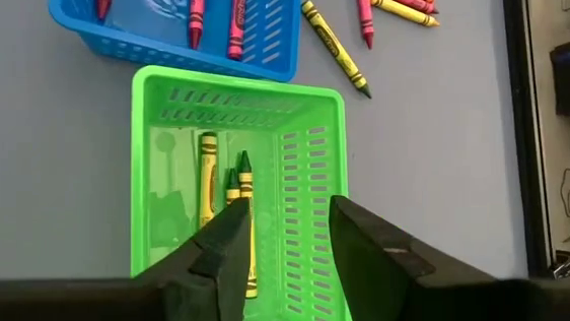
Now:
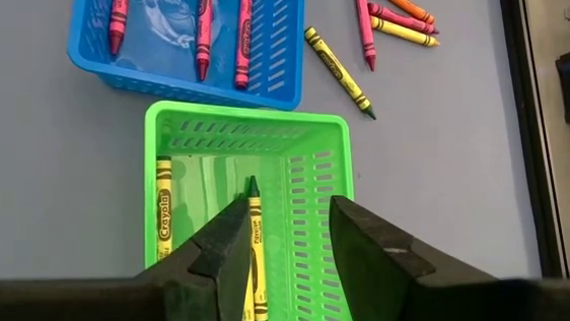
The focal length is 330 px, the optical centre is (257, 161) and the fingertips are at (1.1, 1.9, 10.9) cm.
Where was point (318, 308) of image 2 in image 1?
[308, 285]
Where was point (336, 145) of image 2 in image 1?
[330, 121]
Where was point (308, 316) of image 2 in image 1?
[297, 293]
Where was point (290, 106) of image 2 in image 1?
[285, 77]
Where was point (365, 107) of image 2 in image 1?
[361, 86]
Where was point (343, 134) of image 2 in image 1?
[338, 110]
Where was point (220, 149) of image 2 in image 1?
[212, 123]
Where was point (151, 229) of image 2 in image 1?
[138, 204]
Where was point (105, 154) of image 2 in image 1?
[91, 125]
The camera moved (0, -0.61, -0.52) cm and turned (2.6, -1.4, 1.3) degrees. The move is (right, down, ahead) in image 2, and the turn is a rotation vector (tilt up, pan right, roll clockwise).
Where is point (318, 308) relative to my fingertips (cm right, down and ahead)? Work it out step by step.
Match in image 1: (308, 285)
Lens distortion: small
Corrected for the turn = (308, 285) rotated by (-2.6, 1.4, -1.3) degrees = (320, 302)
Shift in y = 302 - 308 = -6 px, too small to triangulate
Depth by eye ~ 20.2 cm
Right of the camera = (x - centre x) * depth / focal length = (318 - 257) * 20.2 / 330 = 3.7 cm
Down from the camera = (y - centre y) * depth / focal length = (308 - 161) * 20.2 / 330 = 9.0 cm
From the fingertips = (right, down, depth) - fingertips = (3.7, 9.0, 20.2) - (1.1, 1.9, 10.9) = (2.6, 7.1, 9.3) cm
Between the fingers? no
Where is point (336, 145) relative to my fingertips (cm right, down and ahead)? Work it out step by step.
Match in image 1: (330, 121)
Lens distortion: small
Corrected for the turn = (330, 121) rotated by (-2.6, 1.4, -1.3) degrees = (337, 134)
Shift in y = 134 - 145 = -11 px
Pixels from centre = 134 - 161 = -27 px
Depth = (focal length * move down - pixels from centre * move ahead) / shift = (330 * (-0.61) - (-27) * (-0.52)) / (-11) = (-201.3 - 14.04) / (-11) = -215.34 / (-11) = 19.6 cm
Right of the camera = (x - centre x) * depth / focal length = (336 - 257) * 19.6 / 330 = 4.7 cm
Down from the camera = (y - centre y) * depth / focal length = (145 - 161) * 19.6 / 330 = -1.0 cm
From the fingertips = (right, down, depth) - fingertips = (4.7, -1.0, 19.6) - (1.1, 1.9, 10.9) = (3.6, -2.9, 8.7) cm
Between the fingers? no
